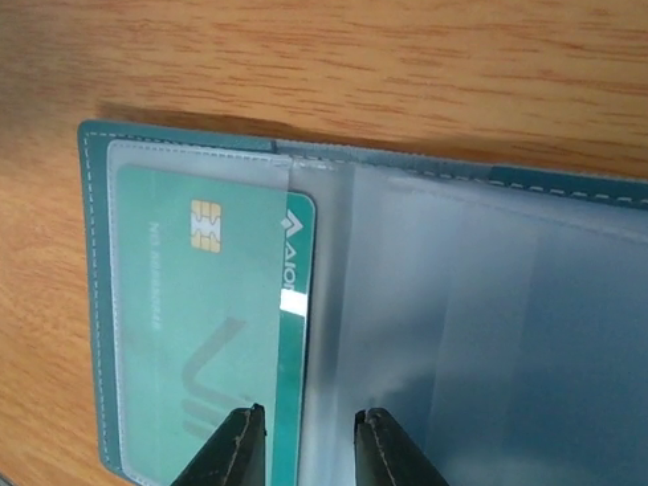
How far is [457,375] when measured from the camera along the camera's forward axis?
80 millimetres

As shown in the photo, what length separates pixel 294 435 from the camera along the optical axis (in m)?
0.11

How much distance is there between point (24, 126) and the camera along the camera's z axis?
0.15 m

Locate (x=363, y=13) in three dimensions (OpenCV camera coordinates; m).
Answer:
(0.007, -0.041, 0.095)

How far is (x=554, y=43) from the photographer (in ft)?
0.27

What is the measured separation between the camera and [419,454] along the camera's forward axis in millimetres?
72

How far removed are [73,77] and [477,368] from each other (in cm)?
12.4

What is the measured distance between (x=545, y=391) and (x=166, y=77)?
102 millimetres

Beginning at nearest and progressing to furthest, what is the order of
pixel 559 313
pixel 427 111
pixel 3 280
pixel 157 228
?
pixel 559 313, pixel 427 111, pixel 157 228, pixel 3 280

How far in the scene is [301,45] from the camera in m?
0.10

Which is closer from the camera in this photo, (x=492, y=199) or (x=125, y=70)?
(x=492, y=199)

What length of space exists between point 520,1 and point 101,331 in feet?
0.40

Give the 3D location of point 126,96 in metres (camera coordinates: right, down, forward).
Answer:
(-0.049, -0.036, 0.128)

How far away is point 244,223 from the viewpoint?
0.352 feet

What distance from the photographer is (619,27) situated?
3.01 inches

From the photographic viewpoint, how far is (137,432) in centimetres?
13.9

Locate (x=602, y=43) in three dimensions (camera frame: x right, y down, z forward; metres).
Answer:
(0.041, -0.029, 0.078)

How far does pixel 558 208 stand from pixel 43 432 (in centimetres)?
18.9

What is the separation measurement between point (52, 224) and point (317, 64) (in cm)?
10.0

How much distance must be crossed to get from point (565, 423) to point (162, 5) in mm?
114

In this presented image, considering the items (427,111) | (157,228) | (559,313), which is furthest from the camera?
(157,228)

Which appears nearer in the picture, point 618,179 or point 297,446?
point 618,179
